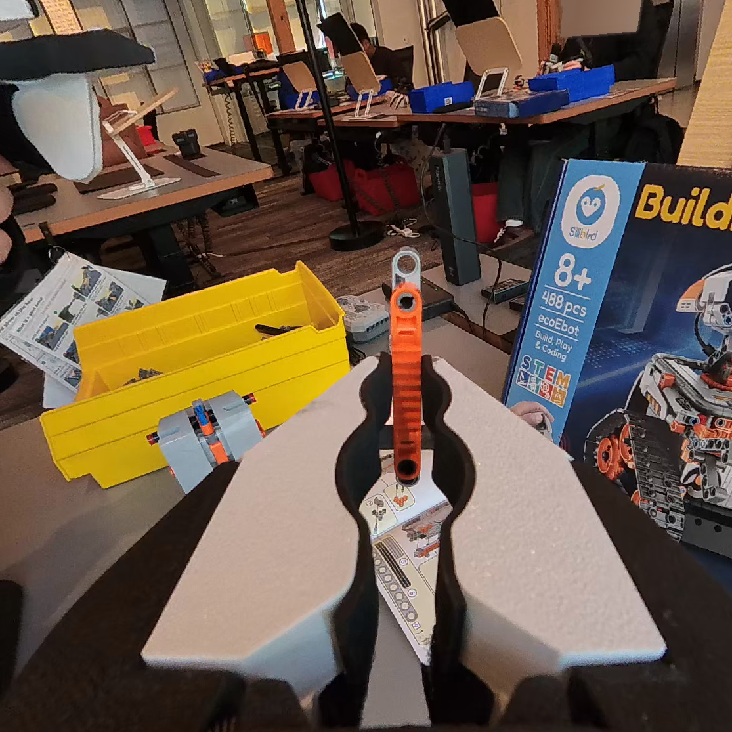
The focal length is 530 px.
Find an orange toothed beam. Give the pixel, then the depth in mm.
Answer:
[406,400], 140 mm

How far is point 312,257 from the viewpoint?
11.682ft

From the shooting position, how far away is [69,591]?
16.83 inches

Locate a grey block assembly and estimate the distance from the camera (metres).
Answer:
(205, 430), 0.380 metres

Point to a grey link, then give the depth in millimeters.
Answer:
(405,264), 146 millimeters

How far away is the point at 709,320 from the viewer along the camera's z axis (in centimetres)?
26.4

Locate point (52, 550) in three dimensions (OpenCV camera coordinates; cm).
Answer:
(-26.6, 16.4, 47.5)

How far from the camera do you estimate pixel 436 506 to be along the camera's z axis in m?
0.40

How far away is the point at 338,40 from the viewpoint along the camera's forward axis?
3392mm

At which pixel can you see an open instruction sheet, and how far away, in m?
[407,529], 0.387 m

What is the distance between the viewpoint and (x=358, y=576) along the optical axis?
0.07 metres

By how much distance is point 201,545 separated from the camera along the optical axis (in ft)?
0.26

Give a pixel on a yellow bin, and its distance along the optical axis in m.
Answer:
(205, 366), 0.503 m

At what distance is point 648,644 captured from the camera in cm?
6.0

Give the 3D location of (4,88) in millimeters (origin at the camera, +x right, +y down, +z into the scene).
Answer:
(-167, -128, 278)

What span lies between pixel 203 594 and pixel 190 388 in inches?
18.14
